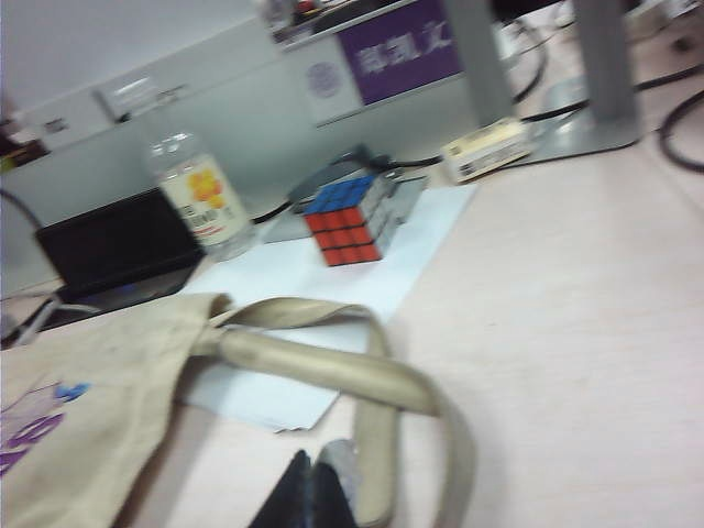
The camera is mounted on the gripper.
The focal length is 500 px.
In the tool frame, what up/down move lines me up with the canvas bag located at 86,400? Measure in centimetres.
down: 19.6

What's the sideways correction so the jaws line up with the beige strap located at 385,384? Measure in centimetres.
right: 2.2

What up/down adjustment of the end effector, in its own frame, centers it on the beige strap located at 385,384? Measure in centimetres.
down: 13.6

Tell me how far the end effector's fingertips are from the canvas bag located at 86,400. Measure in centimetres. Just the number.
33.7

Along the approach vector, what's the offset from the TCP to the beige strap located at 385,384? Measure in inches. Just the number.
6.1

